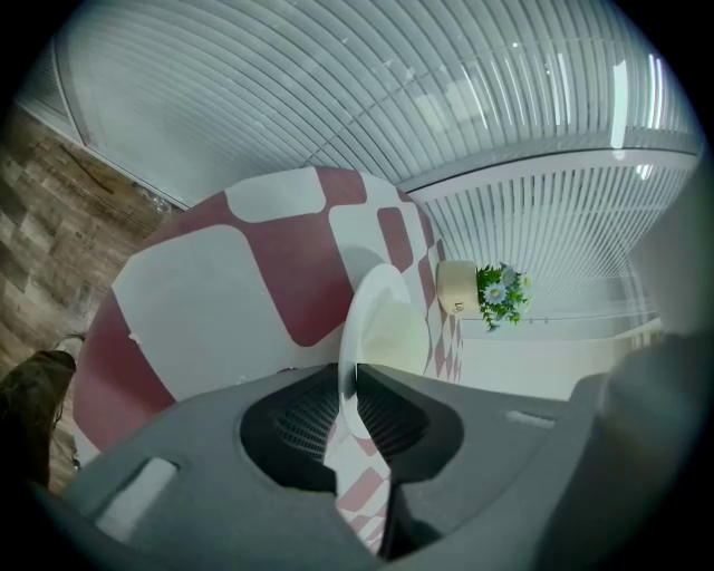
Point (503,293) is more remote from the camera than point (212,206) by 0.138 m.
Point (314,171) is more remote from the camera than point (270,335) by 0.029 m.
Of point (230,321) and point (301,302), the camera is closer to point (230,321).
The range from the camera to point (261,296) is 0.089 m.
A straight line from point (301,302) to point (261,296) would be 0.027 m long.
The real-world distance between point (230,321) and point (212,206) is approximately 0.063 m.
